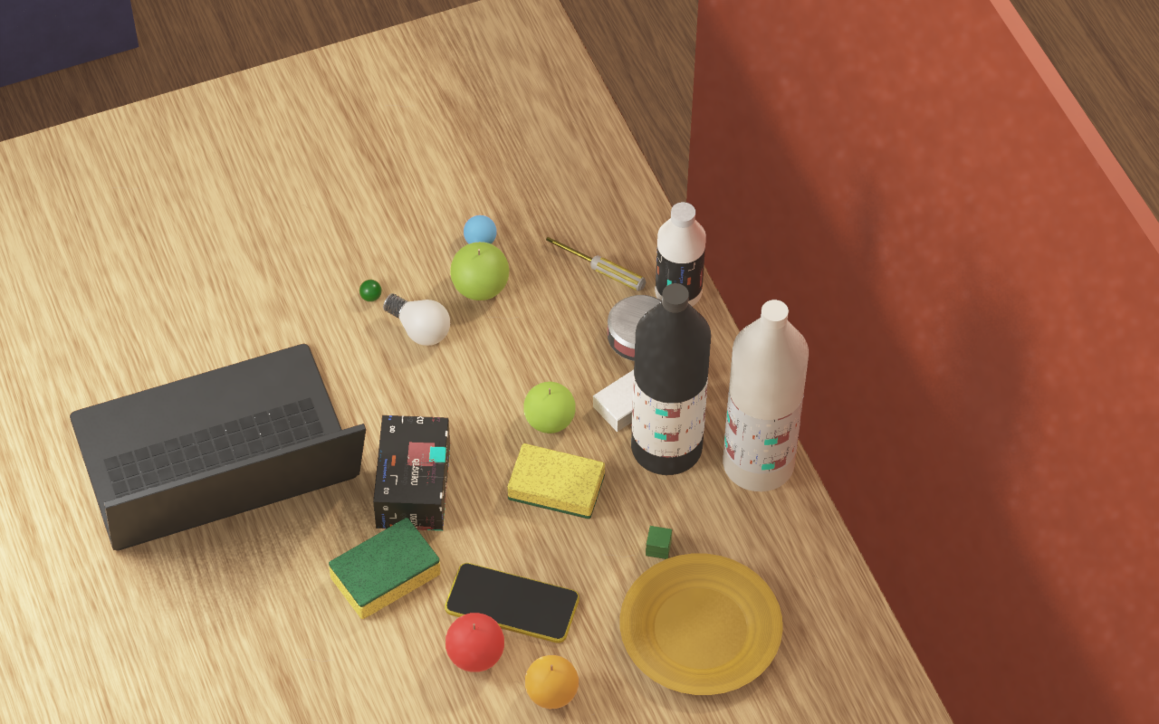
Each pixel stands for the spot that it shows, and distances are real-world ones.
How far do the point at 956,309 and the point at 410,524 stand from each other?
732 mm

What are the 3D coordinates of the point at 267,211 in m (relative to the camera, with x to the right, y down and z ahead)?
(-0.407, -0.197, 3.613)

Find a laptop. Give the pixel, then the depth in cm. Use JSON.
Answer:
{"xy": [212, 438], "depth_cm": 339.2}

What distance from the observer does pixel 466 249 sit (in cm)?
349.7

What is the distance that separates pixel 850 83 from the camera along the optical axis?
3.546 meters

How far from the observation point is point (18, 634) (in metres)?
3.244

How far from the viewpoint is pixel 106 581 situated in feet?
10.785

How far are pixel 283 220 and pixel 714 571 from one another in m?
0.765

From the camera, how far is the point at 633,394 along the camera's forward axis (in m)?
3.305

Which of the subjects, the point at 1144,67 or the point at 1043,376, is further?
the point at 1144,67

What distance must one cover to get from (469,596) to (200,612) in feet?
1.041

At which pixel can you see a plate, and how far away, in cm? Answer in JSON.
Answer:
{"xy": [701, 623], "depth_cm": 325.4}

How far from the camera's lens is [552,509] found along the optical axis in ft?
10.973

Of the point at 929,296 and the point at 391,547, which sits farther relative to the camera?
the point at 929,296

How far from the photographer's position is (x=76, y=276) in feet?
11.645

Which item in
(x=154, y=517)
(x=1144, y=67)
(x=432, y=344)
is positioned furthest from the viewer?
(x=1144, y=67)

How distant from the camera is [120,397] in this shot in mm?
3426

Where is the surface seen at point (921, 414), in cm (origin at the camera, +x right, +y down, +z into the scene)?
(45.4, 6.9, 368.3)

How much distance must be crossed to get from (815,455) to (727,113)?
53.8 cm
